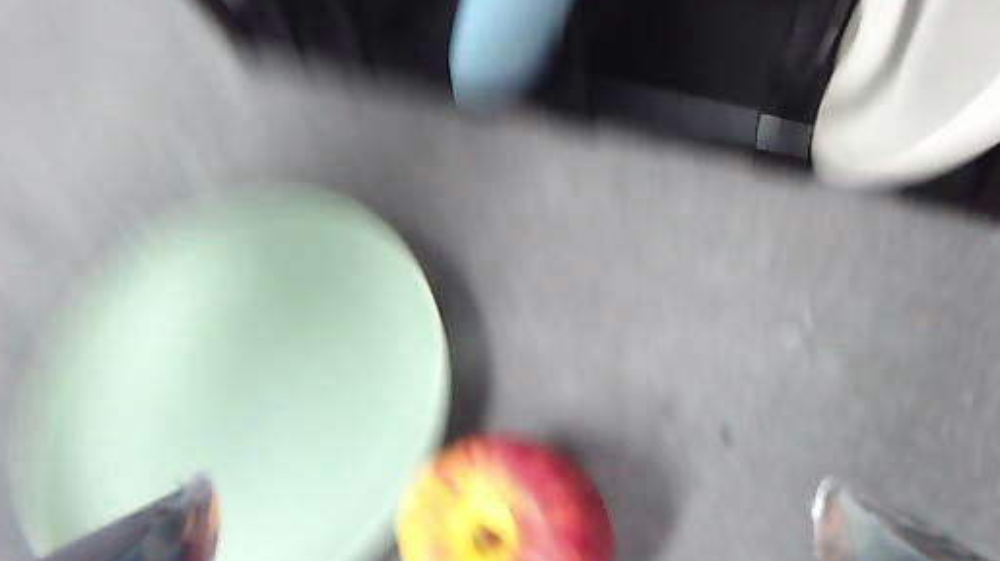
Input: Locate the apple with one point. Write can't see it for anything that's not in the picture.
Output: (503, 538)
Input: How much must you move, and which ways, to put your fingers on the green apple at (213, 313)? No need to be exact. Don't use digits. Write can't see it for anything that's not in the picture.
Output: can't see it
